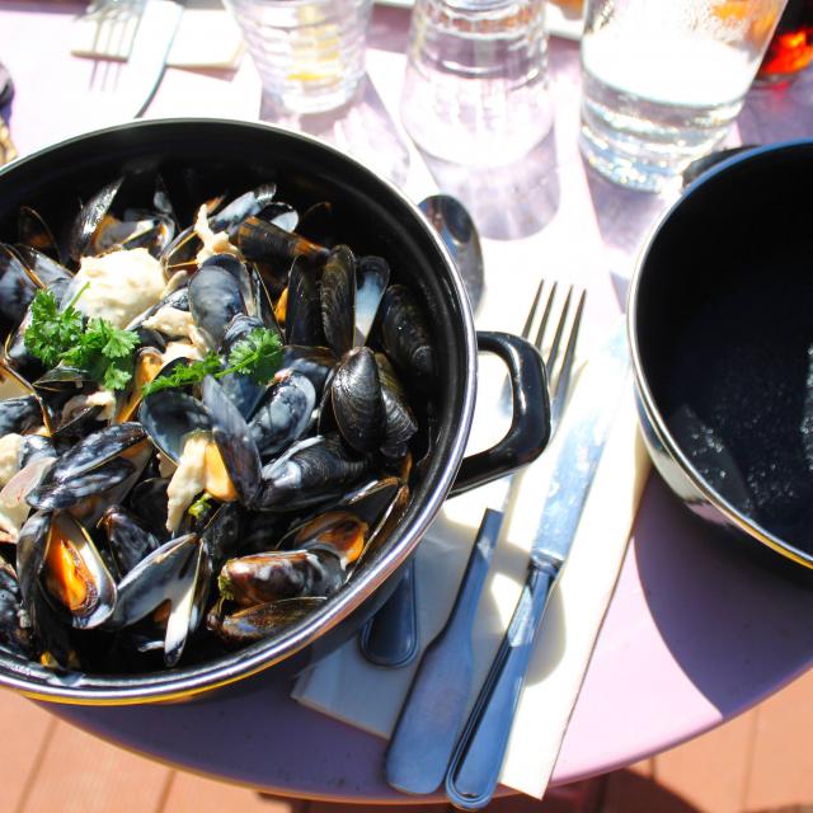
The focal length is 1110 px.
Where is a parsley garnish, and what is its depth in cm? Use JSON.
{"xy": [240, 362], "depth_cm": 38.7}
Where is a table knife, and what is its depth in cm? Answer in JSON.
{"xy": [541, 577], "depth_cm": 41.5}
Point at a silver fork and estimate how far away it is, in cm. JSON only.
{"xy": [454, 643], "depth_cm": 40.2}
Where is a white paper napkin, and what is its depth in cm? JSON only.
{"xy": [498, 601], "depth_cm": 41.5}
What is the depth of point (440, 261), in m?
0.385
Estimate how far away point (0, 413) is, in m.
0.398
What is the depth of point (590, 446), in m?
0.442
